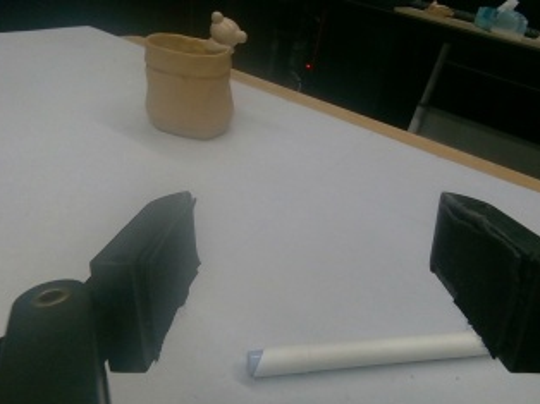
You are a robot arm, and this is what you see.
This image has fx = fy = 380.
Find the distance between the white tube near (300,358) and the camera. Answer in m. Approx. 0.172 m.
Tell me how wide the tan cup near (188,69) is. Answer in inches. Approx. 2.9 in.
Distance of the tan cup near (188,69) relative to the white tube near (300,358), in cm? Approx. 25.5 cm.
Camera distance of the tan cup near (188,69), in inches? Approx. 12.6 in.
